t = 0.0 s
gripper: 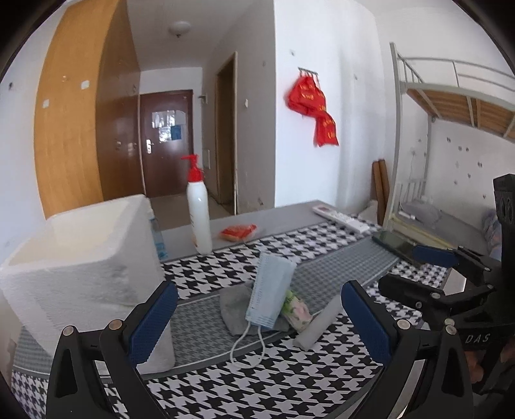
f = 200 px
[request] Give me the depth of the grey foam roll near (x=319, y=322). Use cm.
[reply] 22.2 cm
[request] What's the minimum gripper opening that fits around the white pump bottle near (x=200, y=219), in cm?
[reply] 3.8 cm
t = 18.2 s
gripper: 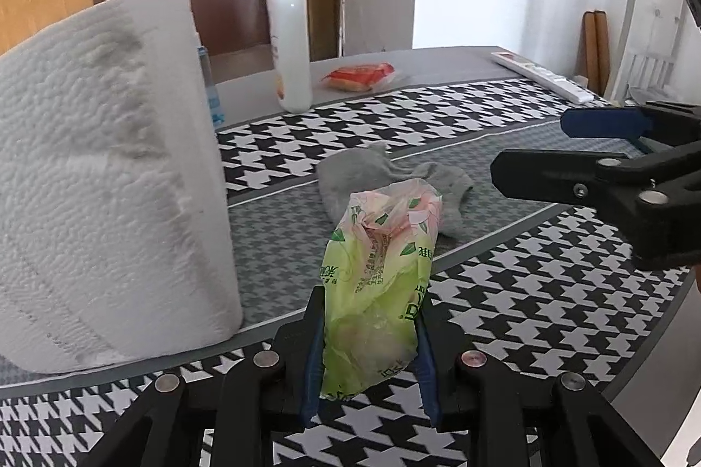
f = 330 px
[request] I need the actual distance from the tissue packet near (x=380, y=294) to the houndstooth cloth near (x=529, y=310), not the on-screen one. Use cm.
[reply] 11.7 cm
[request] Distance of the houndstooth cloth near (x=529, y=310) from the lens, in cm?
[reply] 16.8 cm
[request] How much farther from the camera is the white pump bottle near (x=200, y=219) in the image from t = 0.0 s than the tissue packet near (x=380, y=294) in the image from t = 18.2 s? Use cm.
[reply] 26.3 cm
